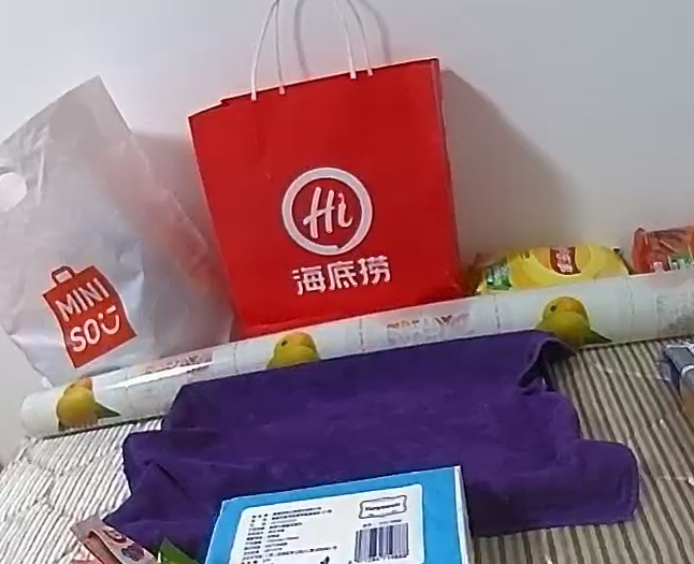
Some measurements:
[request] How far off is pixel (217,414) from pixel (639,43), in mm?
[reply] I'd say 554 millimetres.
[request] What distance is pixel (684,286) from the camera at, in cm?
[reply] Maybe 55.5 centimetres.
